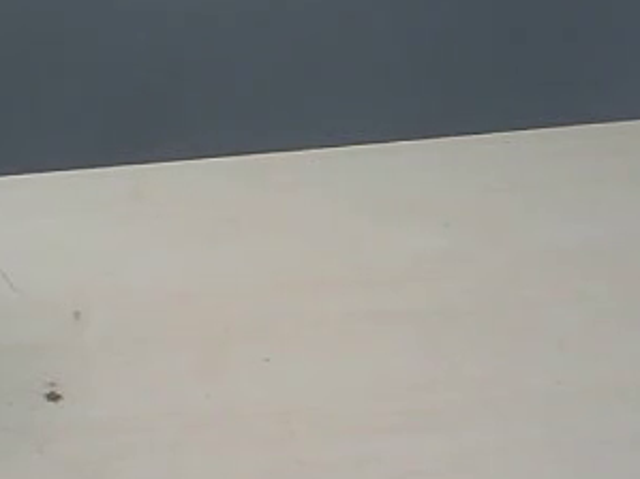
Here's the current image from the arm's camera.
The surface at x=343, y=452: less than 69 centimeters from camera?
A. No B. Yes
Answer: B
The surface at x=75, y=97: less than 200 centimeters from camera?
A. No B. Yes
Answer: B
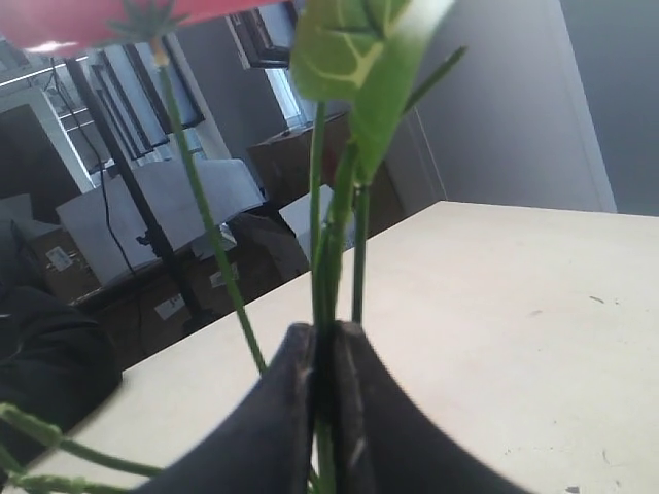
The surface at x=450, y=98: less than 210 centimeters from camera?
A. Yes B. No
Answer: A
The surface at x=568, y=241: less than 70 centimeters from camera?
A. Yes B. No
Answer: A
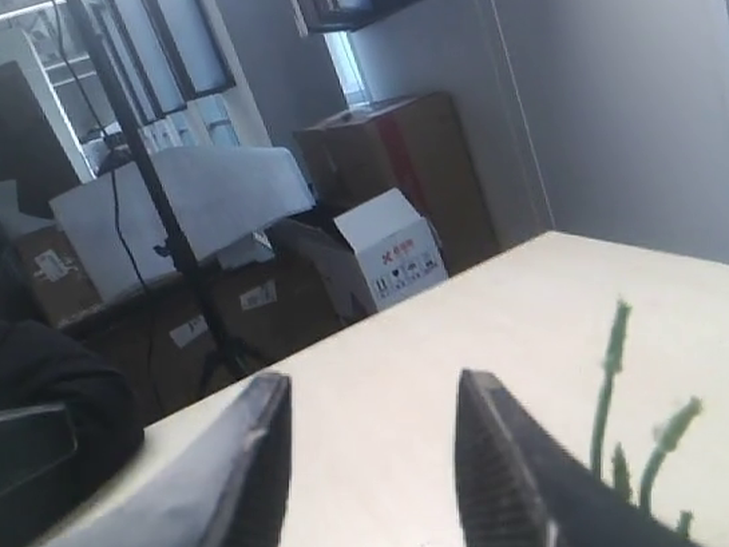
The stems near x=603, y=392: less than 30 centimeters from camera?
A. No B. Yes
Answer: A
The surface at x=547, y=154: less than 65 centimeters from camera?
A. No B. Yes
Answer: A
